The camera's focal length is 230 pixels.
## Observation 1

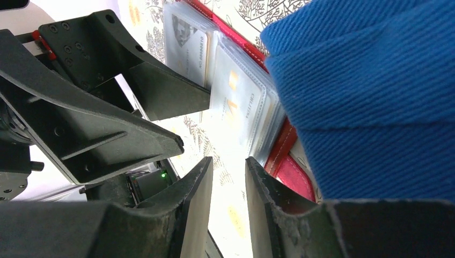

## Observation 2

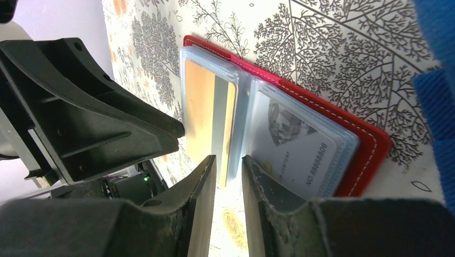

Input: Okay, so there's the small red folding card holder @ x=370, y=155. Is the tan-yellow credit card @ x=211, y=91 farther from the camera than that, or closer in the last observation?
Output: Farther.
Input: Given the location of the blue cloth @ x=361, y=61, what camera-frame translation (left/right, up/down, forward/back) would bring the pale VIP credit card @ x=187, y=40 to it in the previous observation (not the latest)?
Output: Right 6.5 cm, down 5.3 cm and back 12.3 cm.
